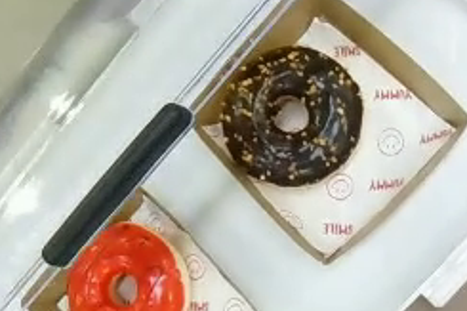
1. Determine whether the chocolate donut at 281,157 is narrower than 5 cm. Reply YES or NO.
NO.
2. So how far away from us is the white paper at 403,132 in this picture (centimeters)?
Its depth is about 42.7 cm.
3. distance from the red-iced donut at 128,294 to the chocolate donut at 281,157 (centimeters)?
14.5 cm
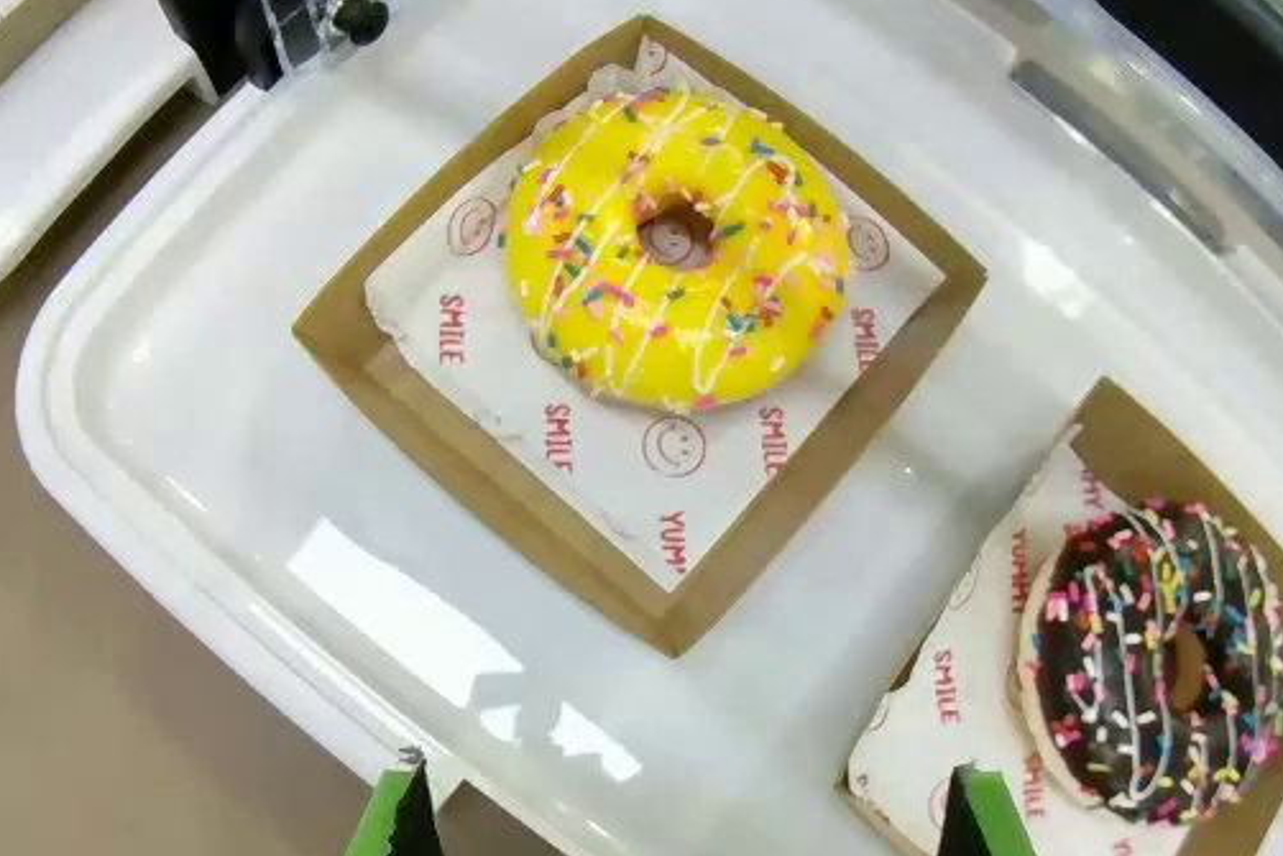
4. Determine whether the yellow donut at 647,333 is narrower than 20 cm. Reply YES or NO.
YES.
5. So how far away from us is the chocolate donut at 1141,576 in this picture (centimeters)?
Its depth is about 22.4 cm.
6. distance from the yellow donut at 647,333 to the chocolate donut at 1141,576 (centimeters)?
14.5 cm
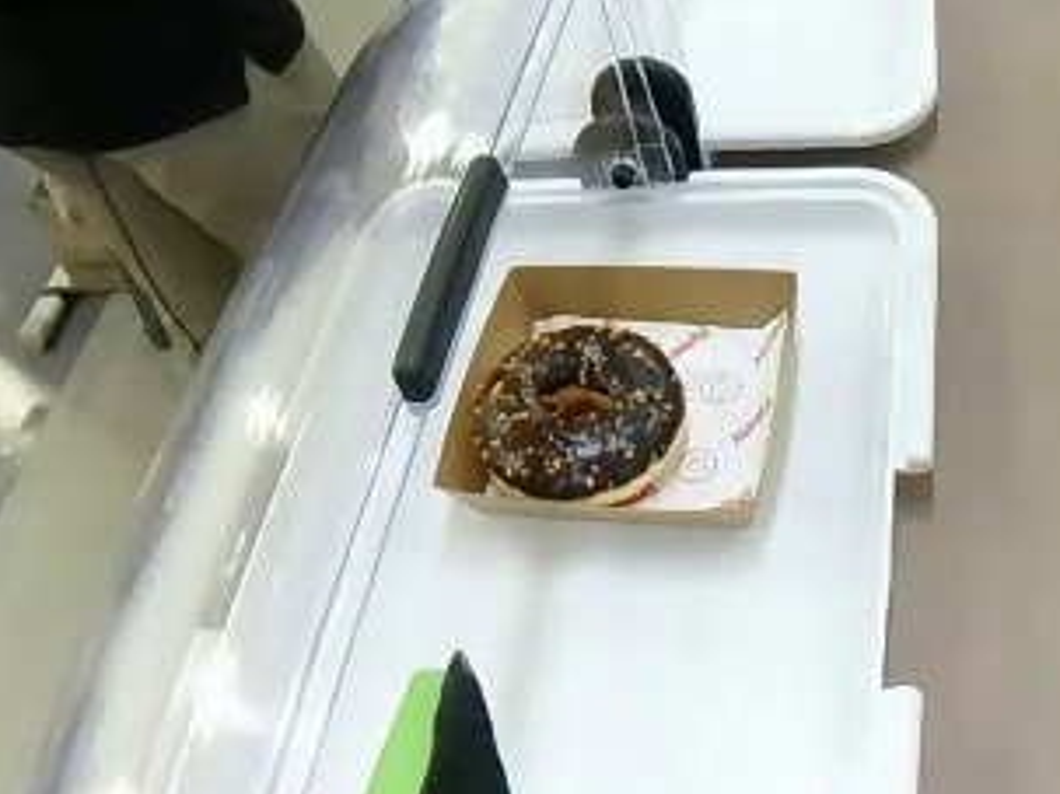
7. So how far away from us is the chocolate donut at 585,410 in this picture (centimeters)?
Its depth is about 55.0 cm.
